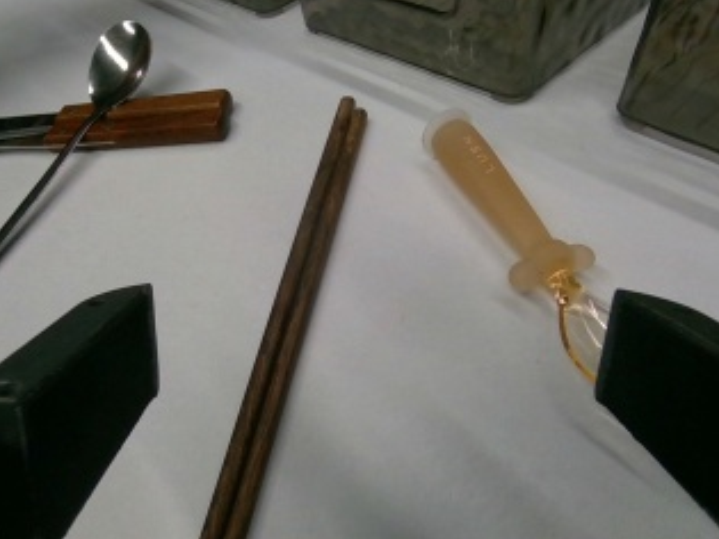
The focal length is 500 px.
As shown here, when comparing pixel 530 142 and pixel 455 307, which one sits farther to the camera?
pixel 530 142

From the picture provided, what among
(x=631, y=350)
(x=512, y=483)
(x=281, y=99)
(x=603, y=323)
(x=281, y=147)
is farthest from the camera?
(x=281, y=99)

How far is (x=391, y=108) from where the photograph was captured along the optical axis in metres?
0.230

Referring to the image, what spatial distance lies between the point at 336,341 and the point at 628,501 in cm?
8.5

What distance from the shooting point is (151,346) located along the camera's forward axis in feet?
0.279

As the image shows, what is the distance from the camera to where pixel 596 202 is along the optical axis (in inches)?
7.06

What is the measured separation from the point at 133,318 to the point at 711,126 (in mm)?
196

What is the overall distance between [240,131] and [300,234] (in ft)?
0.275

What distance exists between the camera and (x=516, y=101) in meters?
0.220

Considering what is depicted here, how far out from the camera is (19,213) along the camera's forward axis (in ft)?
0.692

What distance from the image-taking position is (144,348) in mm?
82

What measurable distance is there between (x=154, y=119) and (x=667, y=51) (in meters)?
0.214

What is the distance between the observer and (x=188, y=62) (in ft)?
0.951

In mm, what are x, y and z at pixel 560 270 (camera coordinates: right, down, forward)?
(60, 0, 153)

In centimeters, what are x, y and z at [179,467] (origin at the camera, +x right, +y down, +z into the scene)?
(-5.1, 5.5, 13.5)

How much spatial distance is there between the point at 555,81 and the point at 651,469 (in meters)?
0.168

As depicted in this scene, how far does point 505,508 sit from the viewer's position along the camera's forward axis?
12.1 centimetres

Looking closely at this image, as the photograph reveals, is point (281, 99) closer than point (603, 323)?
No

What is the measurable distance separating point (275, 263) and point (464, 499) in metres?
0.098

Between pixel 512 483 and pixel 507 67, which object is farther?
pixel 507 67

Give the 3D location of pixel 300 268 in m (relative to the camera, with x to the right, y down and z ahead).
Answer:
(-0.021, 0.000, 0.173)

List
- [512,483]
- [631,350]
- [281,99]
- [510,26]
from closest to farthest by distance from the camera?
[631,350]
[512,483]
[510,26]
[281,99]

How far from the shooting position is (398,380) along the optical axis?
0.475 ft
